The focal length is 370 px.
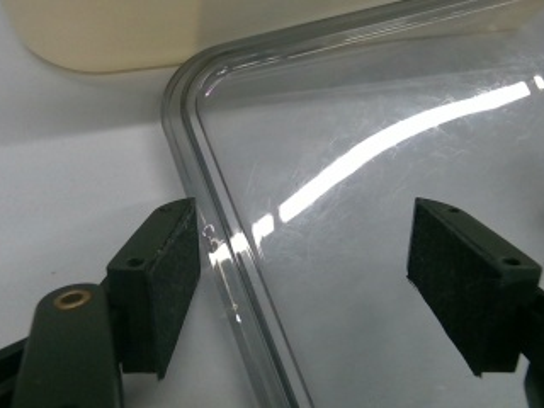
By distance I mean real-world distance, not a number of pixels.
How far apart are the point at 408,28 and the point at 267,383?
176mm

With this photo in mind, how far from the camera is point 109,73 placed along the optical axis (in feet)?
0.43

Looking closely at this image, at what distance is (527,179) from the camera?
0.538 ft

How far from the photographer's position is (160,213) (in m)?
0.09

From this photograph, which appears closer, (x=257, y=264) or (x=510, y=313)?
(x=510, y=313)

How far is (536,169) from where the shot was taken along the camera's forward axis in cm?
16.9

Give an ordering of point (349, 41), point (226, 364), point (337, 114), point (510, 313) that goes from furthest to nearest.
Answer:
point (349, 41)
point (337, 114)
point (226, 364)
point (510, 313)

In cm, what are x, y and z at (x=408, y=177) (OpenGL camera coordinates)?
(5.2, 1.0, -14.1)

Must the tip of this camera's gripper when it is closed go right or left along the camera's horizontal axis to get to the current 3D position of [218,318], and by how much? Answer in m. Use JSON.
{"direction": "left", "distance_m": 0.021}

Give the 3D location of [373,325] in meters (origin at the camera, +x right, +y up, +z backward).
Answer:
(0.027, -0.033, -0.100)

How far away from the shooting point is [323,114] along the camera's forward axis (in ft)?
0.48

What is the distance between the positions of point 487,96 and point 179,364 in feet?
0.62

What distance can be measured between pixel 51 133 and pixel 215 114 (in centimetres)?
5.3

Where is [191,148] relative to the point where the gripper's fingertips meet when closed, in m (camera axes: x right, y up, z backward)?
(-0.033, 0.025, -0.001)

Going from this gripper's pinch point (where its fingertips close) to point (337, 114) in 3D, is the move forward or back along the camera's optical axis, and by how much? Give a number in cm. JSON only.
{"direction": "forward", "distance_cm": 3.6}

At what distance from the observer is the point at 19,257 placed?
0.319 ft

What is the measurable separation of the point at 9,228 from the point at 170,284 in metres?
0.06

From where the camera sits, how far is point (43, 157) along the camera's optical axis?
0.369 ft

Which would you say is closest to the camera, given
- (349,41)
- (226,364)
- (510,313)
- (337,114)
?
(510,313)

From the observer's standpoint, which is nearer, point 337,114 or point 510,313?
point 510,313

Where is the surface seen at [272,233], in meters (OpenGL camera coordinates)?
(0.000, -0.008, -0.106)

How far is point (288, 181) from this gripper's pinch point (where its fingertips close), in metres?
0.02

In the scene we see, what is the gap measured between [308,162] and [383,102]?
5.9 cm

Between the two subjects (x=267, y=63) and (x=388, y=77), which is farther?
(x=388, y=77)

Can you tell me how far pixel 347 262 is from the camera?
107mm

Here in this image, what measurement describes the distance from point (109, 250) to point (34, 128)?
0.05m

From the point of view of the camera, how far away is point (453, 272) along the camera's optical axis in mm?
75
